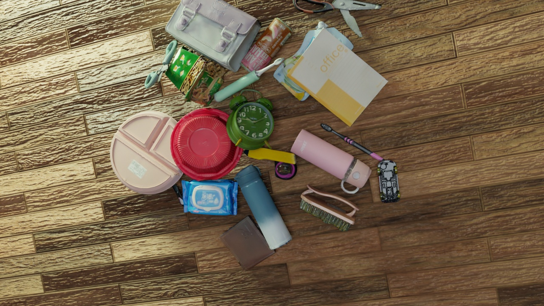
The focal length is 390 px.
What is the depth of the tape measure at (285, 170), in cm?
99.9
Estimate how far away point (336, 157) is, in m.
0.93
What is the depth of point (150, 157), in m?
1.04
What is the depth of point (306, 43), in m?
0.95
